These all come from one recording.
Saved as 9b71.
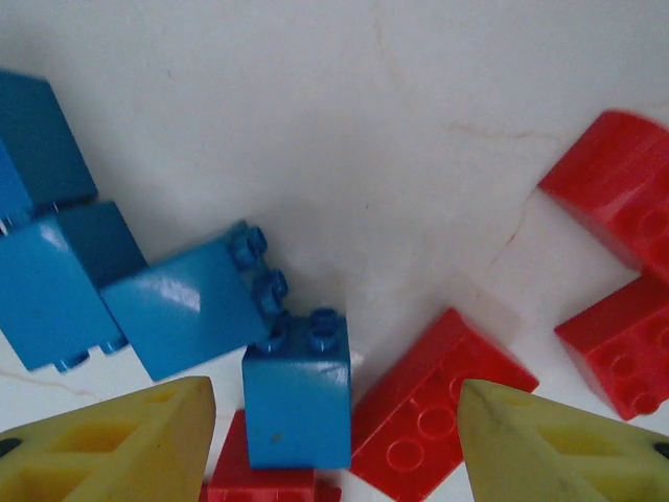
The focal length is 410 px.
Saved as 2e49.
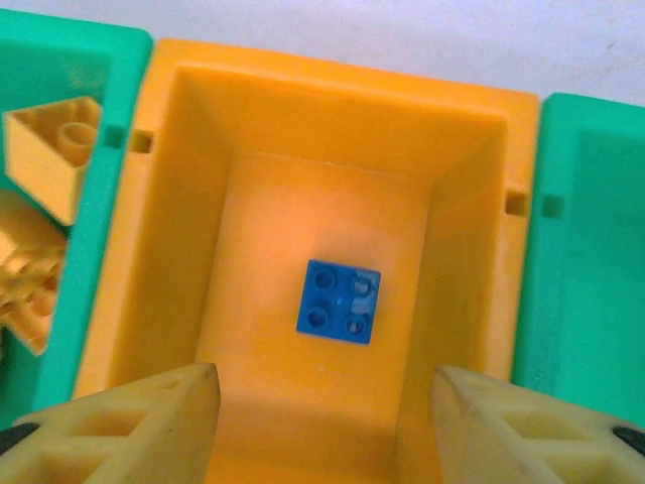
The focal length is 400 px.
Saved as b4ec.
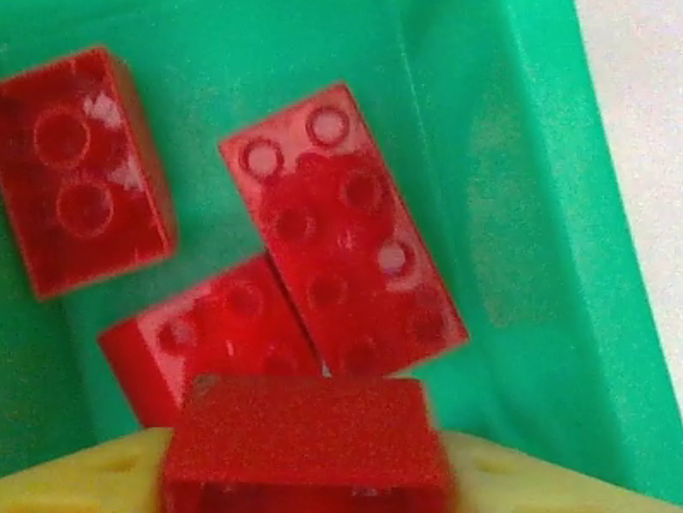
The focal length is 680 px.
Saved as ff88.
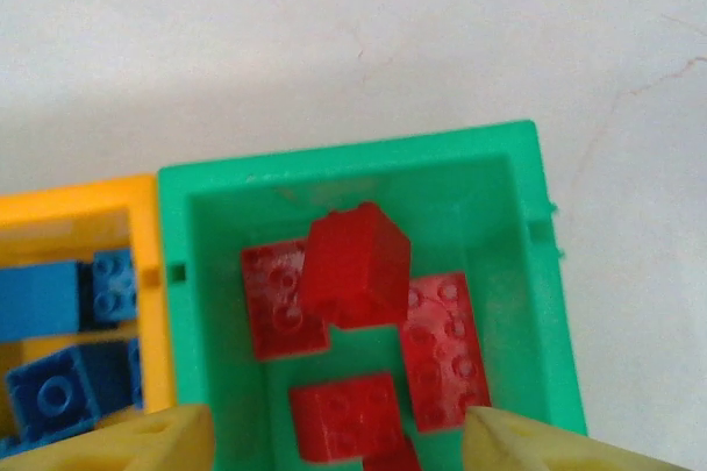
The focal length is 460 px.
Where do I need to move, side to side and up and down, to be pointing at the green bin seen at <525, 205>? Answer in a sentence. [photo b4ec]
The move is 33 mm to the right and 28 mm up.
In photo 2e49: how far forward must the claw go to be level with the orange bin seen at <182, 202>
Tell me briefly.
Close to 61 mm.
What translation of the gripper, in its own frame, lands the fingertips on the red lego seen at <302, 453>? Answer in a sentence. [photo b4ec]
It's 1 mm to the left, 13 mm up and 11 mm back.
